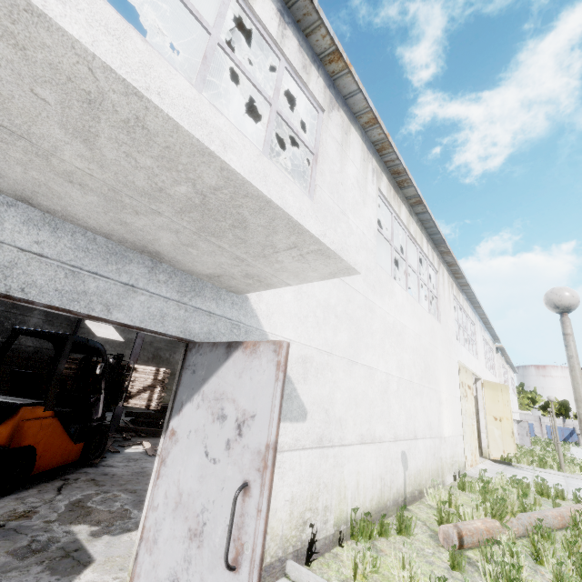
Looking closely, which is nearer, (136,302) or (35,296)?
(35,296)

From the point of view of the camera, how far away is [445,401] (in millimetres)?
9562

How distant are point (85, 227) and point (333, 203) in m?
4.02

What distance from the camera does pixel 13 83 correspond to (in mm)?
1100

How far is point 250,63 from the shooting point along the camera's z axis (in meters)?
5.90

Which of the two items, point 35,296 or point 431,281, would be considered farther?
point 431,281

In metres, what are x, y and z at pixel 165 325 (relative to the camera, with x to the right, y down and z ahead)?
(-1.11, 0.30, 2.57)

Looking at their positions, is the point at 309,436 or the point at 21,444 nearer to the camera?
the point at 309,436

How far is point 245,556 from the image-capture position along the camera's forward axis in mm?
1637

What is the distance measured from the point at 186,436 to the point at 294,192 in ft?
11.3

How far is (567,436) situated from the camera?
4441 centimetres

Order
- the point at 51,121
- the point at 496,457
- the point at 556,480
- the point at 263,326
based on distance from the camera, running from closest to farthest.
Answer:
1. the point at 51,121
2. the point at 263,326
3. the point at 556,480
4. the point at 496,457

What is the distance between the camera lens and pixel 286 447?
141 inches

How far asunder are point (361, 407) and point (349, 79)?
20.8ft

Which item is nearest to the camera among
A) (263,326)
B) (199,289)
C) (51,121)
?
(51,121)

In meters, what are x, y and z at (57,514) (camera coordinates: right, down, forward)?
(-3.05, 2.92, 3.81)

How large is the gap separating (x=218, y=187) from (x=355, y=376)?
14.4 ft

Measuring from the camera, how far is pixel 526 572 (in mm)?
3711

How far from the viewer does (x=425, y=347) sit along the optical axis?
8570 millimetres

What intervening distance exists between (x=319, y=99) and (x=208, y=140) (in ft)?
16.6

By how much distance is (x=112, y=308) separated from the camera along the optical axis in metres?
2.27

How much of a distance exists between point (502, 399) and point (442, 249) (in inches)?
426

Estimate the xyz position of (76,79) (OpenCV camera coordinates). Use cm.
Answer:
(-78, -77, 105)
